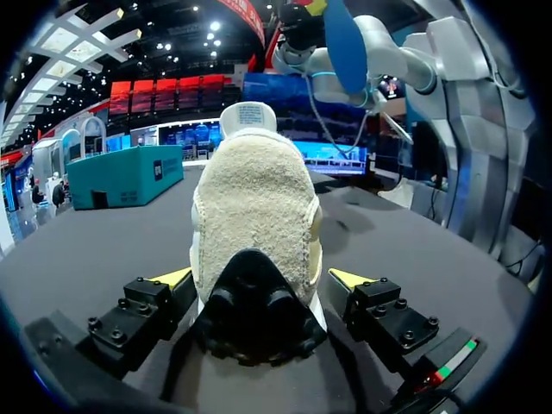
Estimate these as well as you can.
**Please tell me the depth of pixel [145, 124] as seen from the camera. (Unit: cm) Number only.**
407.0

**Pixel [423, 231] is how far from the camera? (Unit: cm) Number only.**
23.3

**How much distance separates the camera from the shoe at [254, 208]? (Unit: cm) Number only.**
6.0

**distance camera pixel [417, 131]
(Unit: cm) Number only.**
88.1

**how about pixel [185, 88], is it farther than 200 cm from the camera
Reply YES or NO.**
YES.

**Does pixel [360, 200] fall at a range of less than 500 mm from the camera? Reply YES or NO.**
YES.

